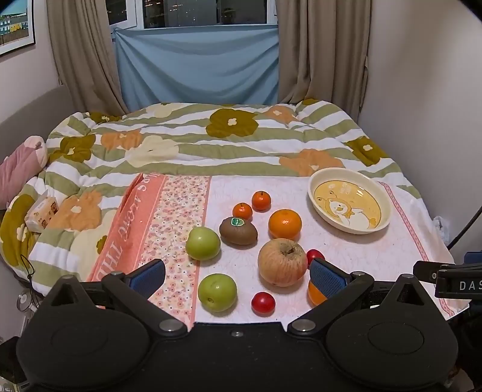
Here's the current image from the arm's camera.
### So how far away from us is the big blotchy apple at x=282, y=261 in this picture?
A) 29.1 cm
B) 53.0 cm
A

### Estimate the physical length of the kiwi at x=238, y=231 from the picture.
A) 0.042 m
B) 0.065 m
B

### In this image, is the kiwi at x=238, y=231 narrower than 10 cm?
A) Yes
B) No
A

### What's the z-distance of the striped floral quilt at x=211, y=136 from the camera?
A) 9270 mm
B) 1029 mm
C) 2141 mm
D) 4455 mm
B

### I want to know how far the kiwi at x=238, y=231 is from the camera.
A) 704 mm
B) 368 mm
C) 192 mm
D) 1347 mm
B

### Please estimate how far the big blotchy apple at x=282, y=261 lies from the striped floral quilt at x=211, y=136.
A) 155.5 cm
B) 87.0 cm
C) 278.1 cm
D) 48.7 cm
B

